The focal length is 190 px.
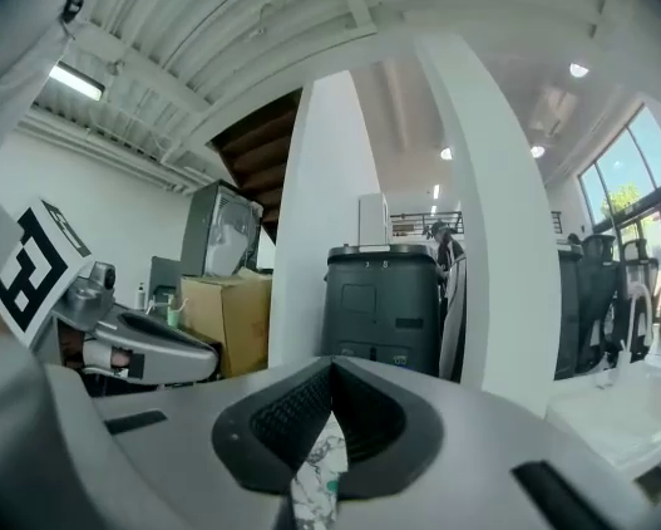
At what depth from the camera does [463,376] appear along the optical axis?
1.709 ft

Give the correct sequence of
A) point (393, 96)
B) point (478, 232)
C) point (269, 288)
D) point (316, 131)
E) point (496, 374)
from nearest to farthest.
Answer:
point (496, 374) → point (478, 232) → point (269, 288) → point (316, 131) → point (393, 96)

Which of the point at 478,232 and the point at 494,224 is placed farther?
the point at 478,232

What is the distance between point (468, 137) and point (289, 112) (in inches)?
66.89

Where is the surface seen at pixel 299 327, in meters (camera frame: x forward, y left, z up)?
(0.993, 0.170, -0.337)

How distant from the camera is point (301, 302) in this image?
3.351 ft

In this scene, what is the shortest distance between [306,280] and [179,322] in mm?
851

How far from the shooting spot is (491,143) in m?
0.401

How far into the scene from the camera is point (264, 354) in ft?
3.007

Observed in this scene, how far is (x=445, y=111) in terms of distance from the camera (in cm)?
56.9

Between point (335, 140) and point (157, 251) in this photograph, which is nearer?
point (335, 140)

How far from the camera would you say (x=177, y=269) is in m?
2.485

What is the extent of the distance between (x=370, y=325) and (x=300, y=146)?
1.064 meters

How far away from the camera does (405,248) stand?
73.2 cm

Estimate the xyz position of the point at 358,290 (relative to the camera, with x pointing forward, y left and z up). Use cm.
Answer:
(83.2, -12.3, -11.4)

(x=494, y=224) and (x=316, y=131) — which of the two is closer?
(x=494, y=224)

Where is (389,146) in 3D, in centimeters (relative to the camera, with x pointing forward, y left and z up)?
(462.8, -162.3, 328.2)

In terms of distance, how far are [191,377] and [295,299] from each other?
2.812ft

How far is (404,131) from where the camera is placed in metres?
4.042

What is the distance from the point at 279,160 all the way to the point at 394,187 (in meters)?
4.828

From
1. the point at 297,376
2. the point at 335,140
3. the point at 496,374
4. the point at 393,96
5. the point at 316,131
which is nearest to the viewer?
the point at 297,376

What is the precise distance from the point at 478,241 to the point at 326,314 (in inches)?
27.67

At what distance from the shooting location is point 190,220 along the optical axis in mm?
1601
